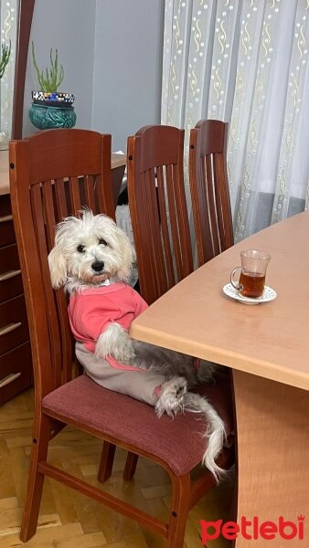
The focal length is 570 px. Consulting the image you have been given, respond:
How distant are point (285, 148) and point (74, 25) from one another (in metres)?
1.27

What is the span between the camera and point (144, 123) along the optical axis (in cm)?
300

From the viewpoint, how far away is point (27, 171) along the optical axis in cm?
120

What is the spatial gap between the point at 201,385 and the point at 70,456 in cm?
65

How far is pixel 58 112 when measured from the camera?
248cm

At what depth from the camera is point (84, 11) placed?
2.94 meters

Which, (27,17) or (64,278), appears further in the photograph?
(27,17)

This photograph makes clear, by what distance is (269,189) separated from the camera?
2.62 m

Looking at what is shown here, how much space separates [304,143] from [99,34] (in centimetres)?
129

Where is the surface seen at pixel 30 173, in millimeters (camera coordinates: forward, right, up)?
(1217, -263, 212)

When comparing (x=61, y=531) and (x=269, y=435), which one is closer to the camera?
(x=269, y=435)

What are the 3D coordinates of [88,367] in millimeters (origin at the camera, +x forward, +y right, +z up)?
(1380, -159, -225)

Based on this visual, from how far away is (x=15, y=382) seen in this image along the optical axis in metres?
2.10

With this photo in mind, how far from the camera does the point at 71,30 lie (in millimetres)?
2895

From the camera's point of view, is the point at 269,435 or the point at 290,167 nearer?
the point at 269,435

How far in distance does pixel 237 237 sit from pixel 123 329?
146 centimetres

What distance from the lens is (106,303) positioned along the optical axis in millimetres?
1407

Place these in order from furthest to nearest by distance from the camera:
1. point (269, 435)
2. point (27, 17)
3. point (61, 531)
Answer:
1. point (27, 17)
2. point (61, 531)
3. point (269, 435)

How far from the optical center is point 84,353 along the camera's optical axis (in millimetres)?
1393

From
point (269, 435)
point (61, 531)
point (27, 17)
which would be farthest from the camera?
point (27, 17)

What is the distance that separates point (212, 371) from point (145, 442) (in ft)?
1.08

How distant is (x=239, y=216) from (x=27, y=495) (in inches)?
65.4

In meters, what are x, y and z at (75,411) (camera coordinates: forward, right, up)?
(1.30, -0.18, -0.31)
